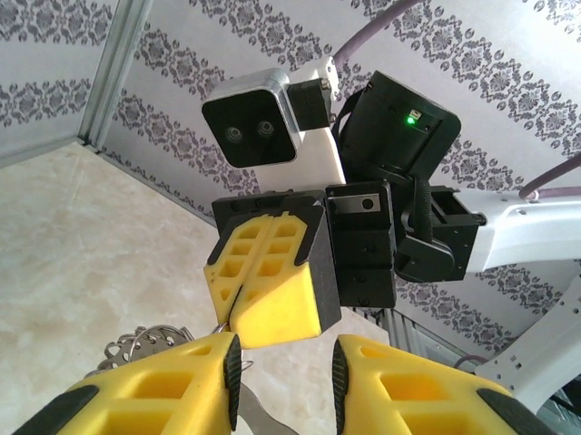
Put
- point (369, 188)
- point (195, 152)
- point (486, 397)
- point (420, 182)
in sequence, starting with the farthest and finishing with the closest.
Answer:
point (195, 152) → point (420, 182) → point (369, 188) → point (486, 397)

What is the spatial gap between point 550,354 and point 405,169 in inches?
12.43

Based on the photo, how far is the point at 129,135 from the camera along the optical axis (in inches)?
28.83

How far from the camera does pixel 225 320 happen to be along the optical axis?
0.136 metres

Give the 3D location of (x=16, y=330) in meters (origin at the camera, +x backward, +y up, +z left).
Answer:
(-0.356, -0.111, 0.270)

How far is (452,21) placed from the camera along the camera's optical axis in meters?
0.558

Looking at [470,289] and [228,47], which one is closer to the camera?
[228,47]

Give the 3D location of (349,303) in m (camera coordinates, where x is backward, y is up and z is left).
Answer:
(-0.200, -0.046, -0.036)

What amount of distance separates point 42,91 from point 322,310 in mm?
619

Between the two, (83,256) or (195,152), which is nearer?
(83,256)

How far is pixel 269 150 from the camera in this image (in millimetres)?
184

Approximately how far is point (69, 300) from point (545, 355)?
1.794ft

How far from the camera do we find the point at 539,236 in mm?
282

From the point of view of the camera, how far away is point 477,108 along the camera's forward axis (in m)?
0.604

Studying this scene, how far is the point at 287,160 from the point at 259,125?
24 mm

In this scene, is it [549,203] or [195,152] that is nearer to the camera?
[549,203]

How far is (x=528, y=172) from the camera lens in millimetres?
634

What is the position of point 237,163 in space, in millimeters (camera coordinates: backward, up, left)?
(-194, 31, 26)

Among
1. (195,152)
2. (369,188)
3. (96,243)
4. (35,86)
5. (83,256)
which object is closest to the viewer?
(369,188)

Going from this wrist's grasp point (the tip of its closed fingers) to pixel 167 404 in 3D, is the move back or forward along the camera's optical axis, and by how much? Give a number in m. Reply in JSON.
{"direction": "back", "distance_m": 0.034}

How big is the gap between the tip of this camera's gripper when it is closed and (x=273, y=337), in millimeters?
48

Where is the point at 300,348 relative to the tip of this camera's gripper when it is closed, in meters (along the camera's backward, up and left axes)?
(-0.459, -0.164, -0.025)

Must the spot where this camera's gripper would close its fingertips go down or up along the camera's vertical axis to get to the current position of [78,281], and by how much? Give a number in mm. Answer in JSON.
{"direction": "down", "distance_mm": 41}

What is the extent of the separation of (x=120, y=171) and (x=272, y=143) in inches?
22.19

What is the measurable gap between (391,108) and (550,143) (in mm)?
547

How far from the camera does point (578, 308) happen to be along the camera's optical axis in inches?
14.70

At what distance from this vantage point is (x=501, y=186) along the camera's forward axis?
0.651 metres
